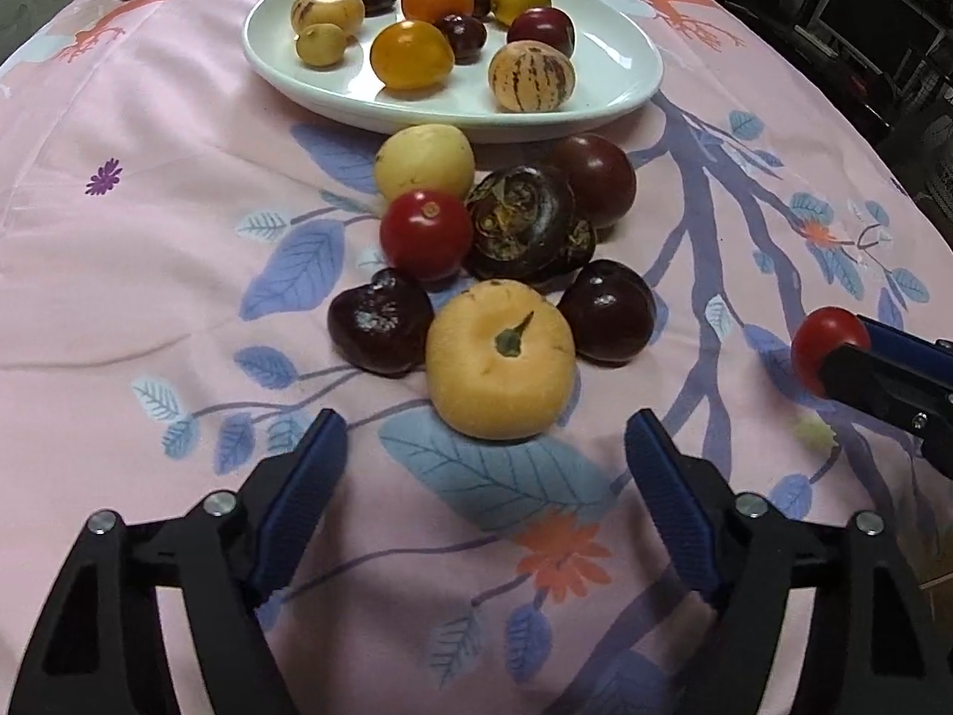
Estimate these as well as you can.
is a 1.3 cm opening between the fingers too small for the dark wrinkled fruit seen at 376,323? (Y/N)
Y
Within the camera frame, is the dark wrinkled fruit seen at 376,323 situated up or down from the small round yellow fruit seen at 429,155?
down
